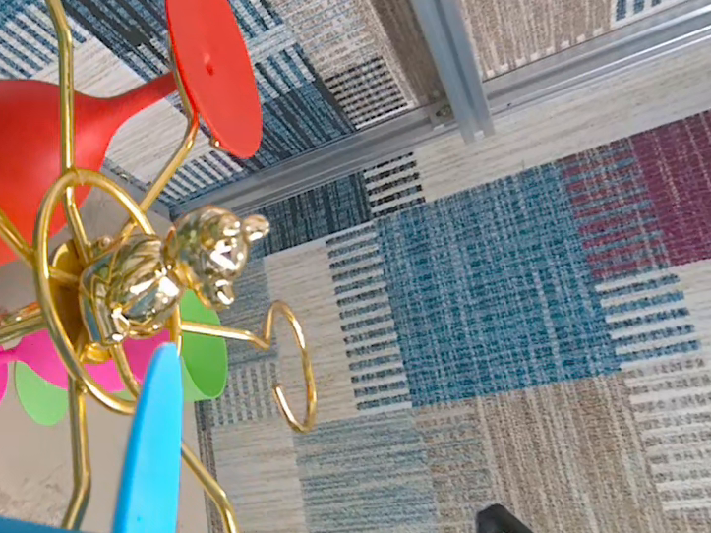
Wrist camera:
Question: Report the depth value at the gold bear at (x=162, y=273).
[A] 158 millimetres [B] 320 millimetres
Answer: A

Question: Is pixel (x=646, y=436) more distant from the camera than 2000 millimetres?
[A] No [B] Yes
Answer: A

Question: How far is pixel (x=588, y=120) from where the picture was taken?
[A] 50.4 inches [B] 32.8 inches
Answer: B

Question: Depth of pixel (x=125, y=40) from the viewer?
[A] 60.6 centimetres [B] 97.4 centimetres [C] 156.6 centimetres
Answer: A

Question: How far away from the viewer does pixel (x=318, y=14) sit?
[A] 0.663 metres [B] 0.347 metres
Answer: A

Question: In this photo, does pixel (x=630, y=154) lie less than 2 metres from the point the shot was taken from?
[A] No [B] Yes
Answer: B

